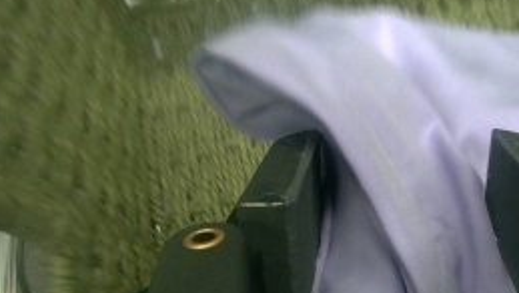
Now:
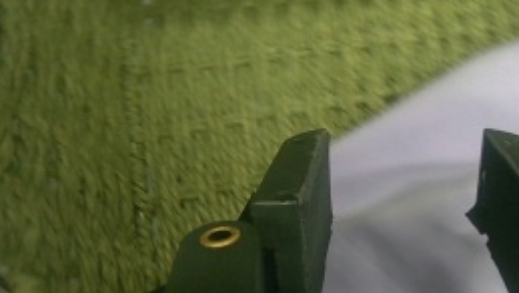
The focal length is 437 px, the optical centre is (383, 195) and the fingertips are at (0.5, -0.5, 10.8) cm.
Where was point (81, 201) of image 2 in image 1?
[102, 208]
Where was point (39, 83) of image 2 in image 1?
[67, 116]
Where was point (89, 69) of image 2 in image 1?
[109, 109]
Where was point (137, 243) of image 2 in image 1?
[154, 251]
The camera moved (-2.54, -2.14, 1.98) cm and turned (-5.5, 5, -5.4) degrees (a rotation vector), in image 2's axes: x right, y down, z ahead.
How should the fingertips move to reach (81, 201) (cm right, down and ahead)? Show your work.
Match in image 1: (102, 208)
Lens distortion: small
Without the rotation = (102, 208) rotated by (5.5, -5, 5.4) degrees = (45, 135)
Parallax in y = 135 − 201 = -66 px
Pixels from centre = 135 − 195 = -60 px
Depth = (focal length × move down − pixels from centre × move ahead) ÷ parallax = (437 × (-2.14) − (-60) × 1.98) ÷ (-66) = (-935.18 − (-118.8)) ÷ (-66) = -816.38 ÷ (-66) = 12.4 cm
Right of the camera = (x − centre x) × depth ÷ focal length = (81 − 383) × 12.4 ÷ 437 = -8.6 cm
Down from the camera = (y − centre y) × depth ÷ focal length = (201 − 195) × 12.4 ÷ 437 = 0.2 cm
Offset = (right, down, depth) − fingertips = (-8.6, 0.2, 12.4) − (0.5, -0.5, 10.8) = (-9.1, 0.7, 1.6) cm
Between the fingers? no
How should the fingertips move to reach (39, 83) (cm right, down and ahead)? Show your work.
Match in image 1: (67, 116)
Lens distortion: small
Without the rotation = (67, 116) rotated by (5.5, -5, 5.4) degrees = (7, 30)
Parallax in y = 30 − 83 = -53 px
Pixels from centre = 30 − 195 = -165 px
Depth = (focal length × move down − pixels from centre × move ahead) ÷ parallax = (437 × (-2.14) − (-165) × 1.98) ÷ (-53) = (-935.18 − (-326.7)) ÷ (-53) = -608.48 ÷ (-53) = 11.5 cm
Right of the camera ≈ -9.2 cm
Down from the camera ≈ -3.0 cm
Offset = (right, down, depth) − fingertips = (-9.2, -3.0, 11.5) − (0.5, -0.5, 10.8) = (-9.7, -2.5, 0.7) cm
Between the fingers? no
